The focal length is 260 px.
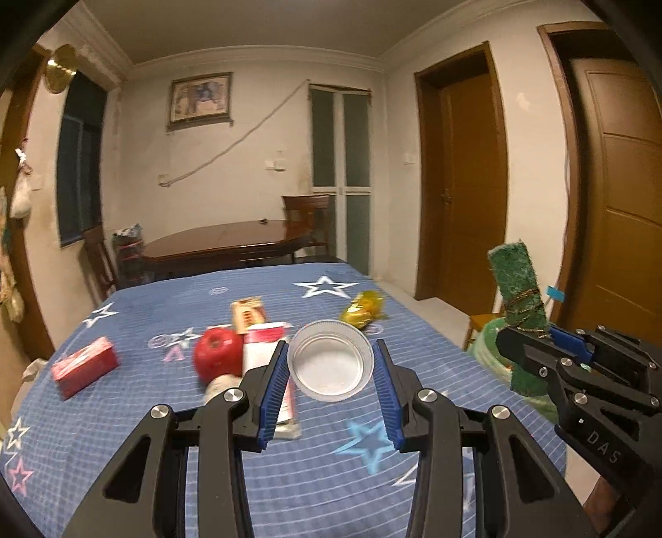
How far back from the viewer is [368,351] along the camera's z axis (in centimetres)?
11.5

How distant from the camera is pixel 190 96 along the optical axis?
1.562m

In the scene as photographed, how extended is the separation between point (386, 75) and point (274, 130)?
1355 millimetres

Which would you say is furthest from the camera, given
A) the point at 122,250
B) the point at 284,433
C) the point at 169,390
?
the point at 122,250

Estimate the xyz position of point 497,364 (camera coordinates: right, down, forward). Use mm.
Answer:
(244, 121, 301)

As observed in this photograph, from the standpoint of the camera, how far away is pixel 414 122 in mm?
1806

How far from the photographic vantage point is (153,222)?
1.867m

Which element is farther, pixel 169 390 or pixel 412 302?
pixel 412 302

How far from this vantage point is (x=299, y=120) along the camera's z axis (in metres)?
1.989

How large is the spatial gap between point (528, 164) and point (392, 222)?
1.562 meters

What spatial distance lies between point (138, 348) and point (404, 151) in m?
2.385

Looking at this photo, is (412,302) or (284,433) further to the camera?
(412,302)

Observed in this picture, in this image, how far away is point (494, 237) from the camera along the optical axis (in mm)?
1507

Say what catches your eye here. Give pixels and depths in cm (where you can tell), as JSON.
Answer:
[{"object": "clear plastic cup", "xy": [331, 360]}, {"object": "crumpled yellow wrapper", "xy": [362, 312], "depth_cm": 41.2}, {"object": "red apple", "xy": [217, 358], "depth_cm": 26.0}, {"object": "red box", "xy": [84, 366]}, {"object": "blue star-patterned tablecloth", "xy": [314, 488], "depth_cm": 16.3}]

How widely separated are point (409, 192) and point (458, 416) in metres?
2.317

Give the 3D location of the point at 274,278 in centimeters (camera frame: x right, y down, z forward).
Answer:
(-15.0, -1.1, 65.4)

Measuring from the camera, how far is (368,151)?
2.313 metres

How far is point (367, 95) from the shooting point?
2.087 metres
